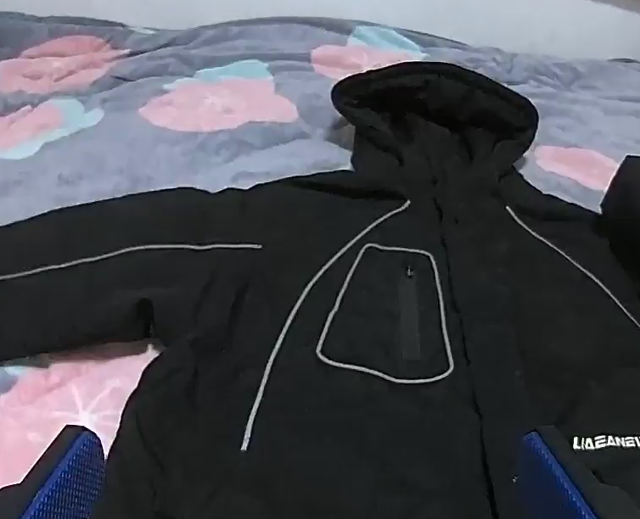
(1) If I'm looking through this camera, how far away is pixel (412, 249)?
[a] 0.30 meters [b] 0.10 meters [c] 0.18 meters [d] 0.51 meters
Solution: [d] 0.51 meters
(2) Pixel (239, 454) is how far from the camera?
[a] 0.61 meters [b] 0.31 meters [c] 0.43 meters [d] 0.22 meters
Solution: [b] 0.31 meters
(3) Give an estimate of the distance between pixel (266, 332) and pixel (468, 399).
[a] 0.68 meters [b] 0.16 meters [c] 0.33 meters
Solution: [b] 0.16 meters
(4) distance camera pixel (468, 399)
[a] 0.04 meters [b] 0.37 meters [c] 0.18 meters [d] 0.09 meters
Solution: [b] 0.37 meters
